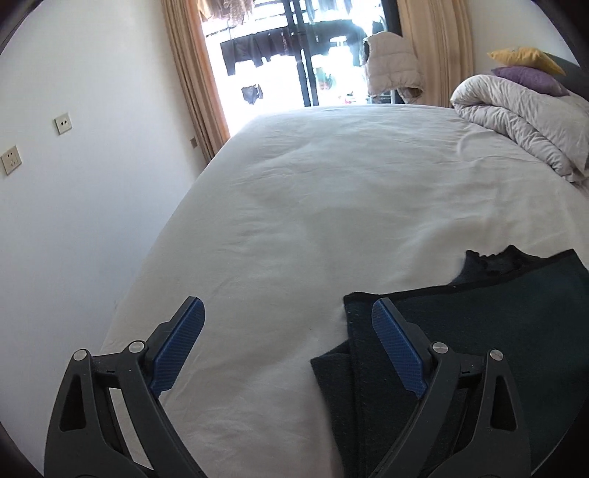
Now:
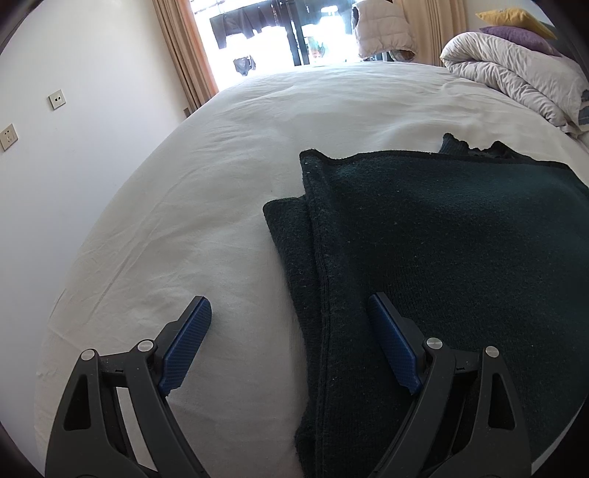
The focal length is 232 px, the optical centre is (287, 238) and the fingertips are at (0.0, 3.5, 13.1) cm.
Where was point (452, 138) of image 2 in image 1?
[473, 255]
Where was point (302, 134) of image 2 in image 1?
[332, 243]
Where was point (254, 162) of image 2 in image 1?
[287, 284]
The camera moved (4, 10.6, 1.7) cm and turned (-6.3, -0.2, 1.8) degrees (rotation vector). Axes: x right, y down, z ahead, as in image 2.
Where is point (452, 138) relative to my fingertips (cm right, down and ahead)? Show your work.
Match in image 1: (473, 255)
Lens distortion: too large to triangulate
Depth by eye ≈ 21.0 cm
Right of the camera ≈ 20.2 cm
Down from the camera ≈ -12.3 cm
From the fingertips = (right, down, depth) - fingertips = (20.2, -12.3, 21.0) - (0.0, 3.5, 13.1) = (20.2, -15.8, 7.9) cm
Is that point where the fingertips would close? no
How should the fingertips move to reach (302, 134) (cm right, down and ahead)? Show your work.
Match in image 1: (332, 243)
Lens distortion: too large to triangulate
Depth by eye ≈ 27.8 cm
Right of the camera ≈ 1.9 cm
Down from the camera ≈ -13.4 cm
From the fingertips = (right, down, depth) - fingertips = (1.9, -13.4, 27.8) - (0.0, 3.5, 13.1) = (1.9, -16.9, 14.7) cm
Is that point where the fingertips would close? no
